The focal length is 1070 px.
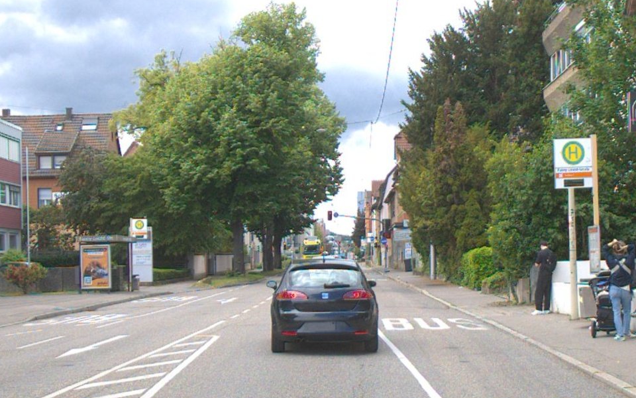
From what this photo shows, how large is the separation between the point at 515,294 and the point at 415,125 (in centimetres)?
2646

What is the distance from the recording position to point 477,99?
55315 mm

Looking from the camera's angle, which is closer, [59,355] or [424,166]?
[59,355]

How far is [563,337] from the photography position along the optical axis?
1776 cm

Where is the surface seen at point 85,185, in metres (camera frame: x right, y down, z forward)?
(-16.40, -0.90, 75.89)

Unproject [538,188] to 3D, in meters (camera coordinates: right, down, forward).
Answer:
(6.20, -0.27, 29.91)

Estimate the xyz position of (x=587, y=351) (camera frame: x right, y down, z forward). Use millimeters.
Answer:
(3928, 2111, 15387)

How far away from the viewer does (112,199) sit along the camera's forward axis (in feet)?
242

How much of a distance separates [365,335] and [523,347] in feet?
8.51

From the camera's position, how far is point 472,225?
46.0m

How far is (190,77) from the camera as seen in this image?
71900mm

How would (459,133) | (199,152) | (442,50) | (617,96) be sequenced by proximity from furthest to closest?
1. (199,152)
2. (442,50)
3. (459,133)
4. (617,96)

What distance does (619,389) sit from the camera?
1166 centimetres

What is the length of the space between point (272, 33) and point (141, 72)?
14.9 m

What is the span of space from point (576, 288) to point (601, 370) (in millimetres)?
9414

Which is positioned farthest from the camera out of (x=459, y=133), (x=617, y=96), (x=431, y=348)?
(x=459, y=133)

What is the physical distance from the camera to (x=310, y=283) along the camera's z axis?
16.2 m

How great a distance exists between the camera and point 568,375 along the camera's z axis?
13019 mm

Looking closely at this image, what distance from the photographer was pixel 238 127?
218ft

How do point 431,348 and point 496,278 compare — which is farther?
point 496,278

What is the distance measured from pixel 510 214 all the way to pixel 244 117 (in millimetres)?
38945

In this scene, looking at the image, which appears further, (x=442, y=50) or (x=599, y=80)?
(x=442, y=50)

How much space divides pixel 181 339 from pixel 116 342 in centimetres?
113
